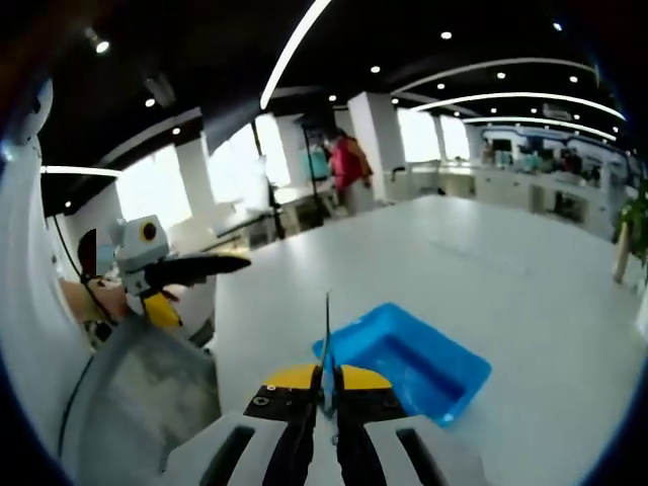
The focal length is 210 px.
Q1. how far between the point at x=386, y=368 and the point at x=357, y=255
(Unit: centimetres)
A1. Measured in 3D, the distance from the point at x=386, y=368 to the point at x=357, y=255 is 36.6 cm.

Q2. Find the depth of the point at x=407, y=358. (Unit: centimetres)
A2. The depth of the point at x=407, y=358 is 24.4 cm.

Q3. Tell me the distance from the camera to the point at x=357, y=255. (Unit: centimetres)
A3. The distance between the lens and the point at x=357, y=255 is 57.6 cm.

